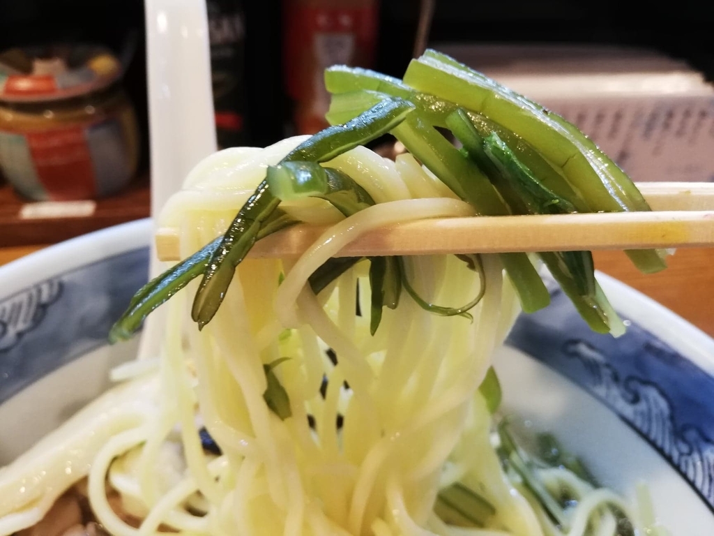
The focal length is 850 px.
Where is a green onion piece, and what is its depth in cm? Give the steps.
Position in the image: (537, 135)
Opposite edges: (425, 53), (665, 265)
Span in pixels = sqrt((665 - 425)**2 + (265 - 53)**2) = 320 px
Physical span ~ 5.2 cm
Distance = focal length * physical span / span in pixels = 850 * 5.2 / 320 = 13.8 cm
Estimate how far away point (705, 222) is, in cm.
13.0
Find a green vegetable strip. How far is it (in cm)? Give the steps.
Position in the image: (432, 115)
Opposite edges: (325, 75), (586, 203)
Span in pixels = sqrt((586 - 325)**2 + (203 - 75)**2) = 291 px
Physical span ~ 4.8 cm
Distance = focal length * physical span / span in pixels = 850 * 4.8 / 291 = 14.0 cm
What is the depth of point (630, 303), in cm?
18.9
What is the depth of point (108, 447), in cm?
18.3
